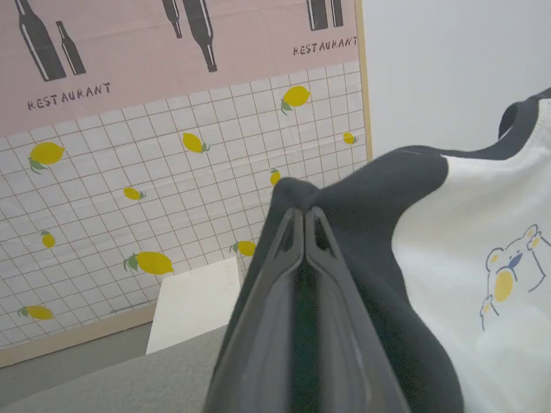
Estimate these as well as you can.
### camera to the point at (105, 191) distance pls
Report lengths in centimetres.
71.4 cm

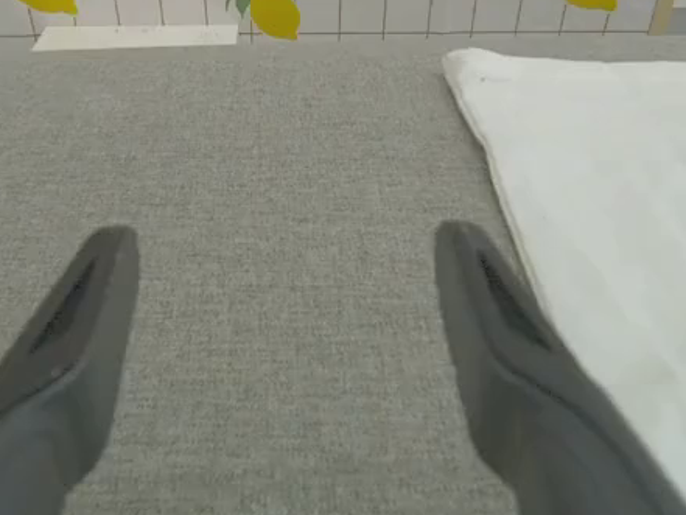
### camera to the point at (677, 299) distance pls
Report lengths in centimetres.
21.0 cm

